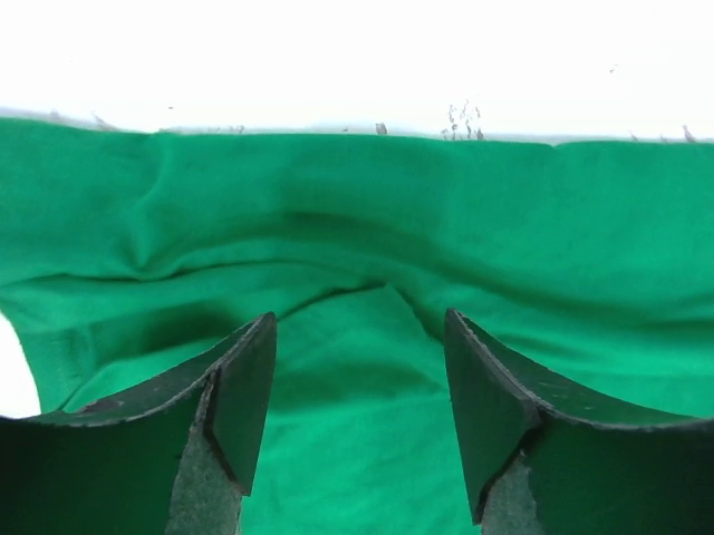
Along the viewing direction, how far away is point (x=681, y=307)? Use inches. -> Approximately 6.9 inches.
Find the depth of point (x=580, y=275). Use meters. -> Approximately 0.174 meters.
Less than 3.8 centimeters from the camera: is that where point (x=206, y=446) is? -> No.
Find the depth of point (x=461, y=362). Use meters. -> Approximately 0.124 meters.
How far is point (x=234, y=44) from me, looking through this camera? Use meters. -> Approximately 0.155 meters.
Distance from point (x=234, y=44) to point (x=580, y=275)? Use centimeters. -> Approximately 15.8 centimeters.
